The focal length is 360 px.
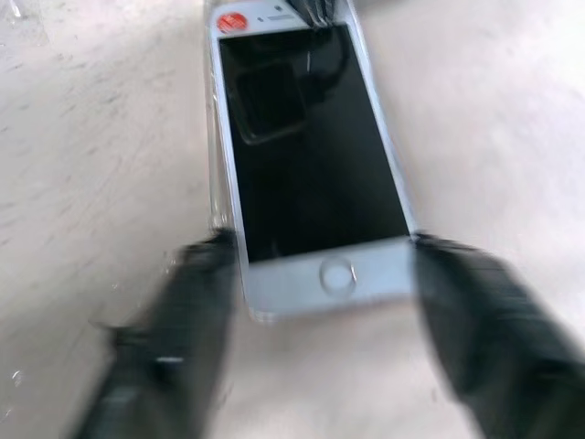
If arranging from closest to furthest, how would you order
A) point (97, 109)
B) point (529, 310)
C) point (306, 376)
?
point (529, 310) < point (306, 376) < point (97, 109)

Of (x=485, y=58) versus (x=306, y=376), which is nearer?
(x=306, y=376)

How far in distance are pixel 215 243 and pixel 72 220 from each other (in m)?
0.067

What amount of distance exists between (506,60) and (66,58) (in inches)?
7.08

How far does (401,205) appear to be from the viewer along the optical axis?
12.3 cm

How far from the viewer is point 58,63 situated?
14.4cm

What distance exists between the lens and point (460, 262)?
7.5 centimetres

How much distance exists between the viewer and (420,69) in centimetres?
14.4

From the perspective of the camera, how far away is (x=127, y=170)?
0.435 feet

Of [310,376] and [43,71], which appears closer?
[310,376]

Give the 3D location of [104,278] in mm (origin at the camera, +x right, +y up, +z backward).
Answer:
(-62, -20, -122)

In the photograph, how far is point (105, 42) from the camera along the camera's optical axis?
147mm

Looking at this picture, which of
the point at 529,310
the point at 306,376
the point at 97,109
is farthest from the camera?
the point at 97,109

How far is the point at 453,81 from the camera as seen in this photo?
0.469ft

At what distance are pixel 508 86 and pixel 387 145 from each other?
0.200ft

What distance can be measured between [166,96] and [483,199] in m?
0.126

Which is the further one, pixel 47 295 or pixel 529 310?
pixel 47 295

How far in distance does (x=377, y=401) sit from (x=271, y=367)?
0.110 ft

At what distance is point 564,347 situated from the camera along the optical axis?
0.188 feet

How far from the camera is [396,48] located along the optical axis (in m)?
0.145

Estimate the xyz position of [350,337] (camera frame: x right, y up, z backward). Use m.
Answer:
(0.020, -0.037, -0.113)

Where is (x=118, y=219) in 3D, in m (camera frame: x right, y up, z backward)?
(-0.060, 0.000, -0.128)
